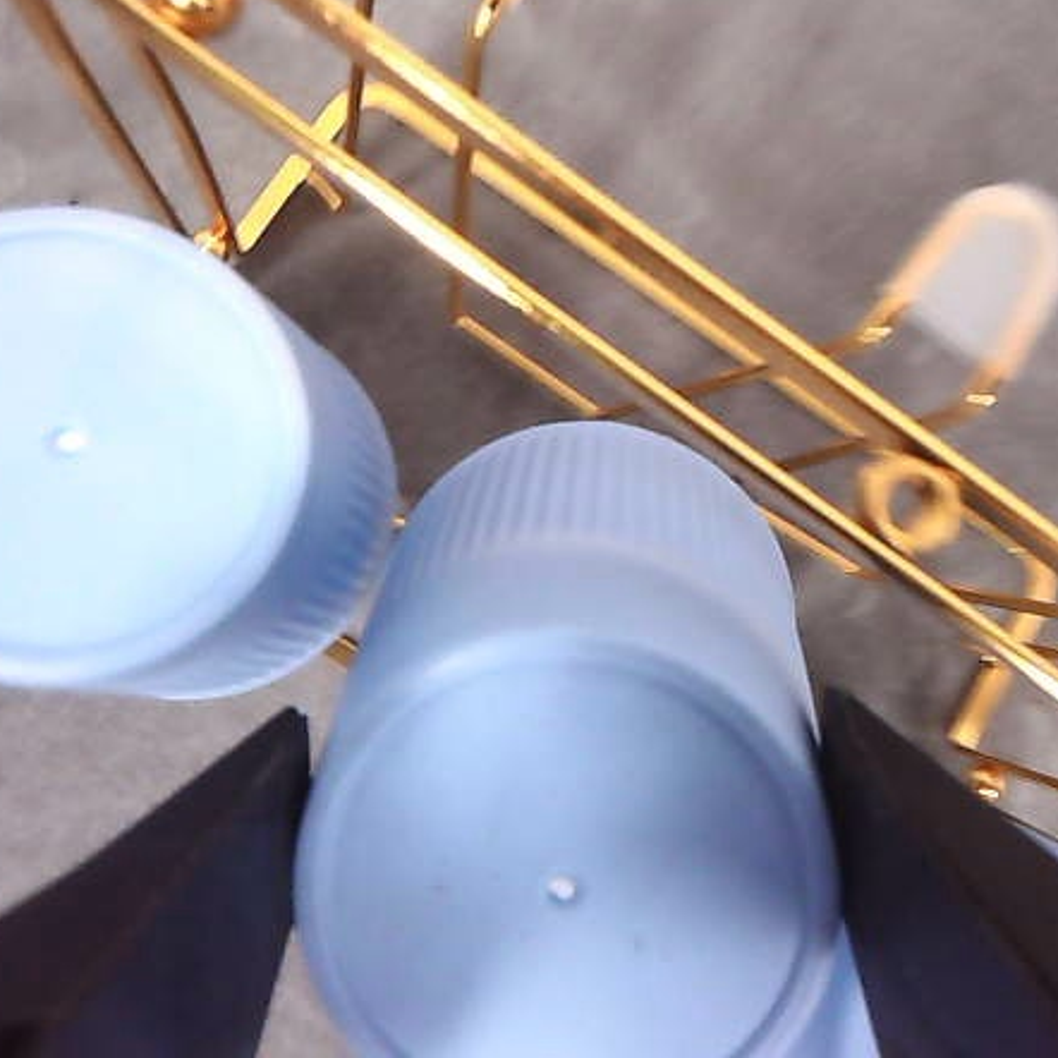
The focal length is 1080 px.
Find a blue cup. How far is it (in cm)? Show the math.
Pixel: (568, 841)
Edges: (331, 740), (810, 740)
Apparent size = 810 − 331 = 479 px
Real size ≈ 4.9 cm
Depth = focal length × real size / apparent size = 1080 × 4.9 / 479 = 11.0 cm
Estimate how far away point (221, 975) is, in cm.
9.7
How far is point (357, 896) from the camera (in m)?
0.110
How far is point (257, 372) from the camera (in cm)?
12.9
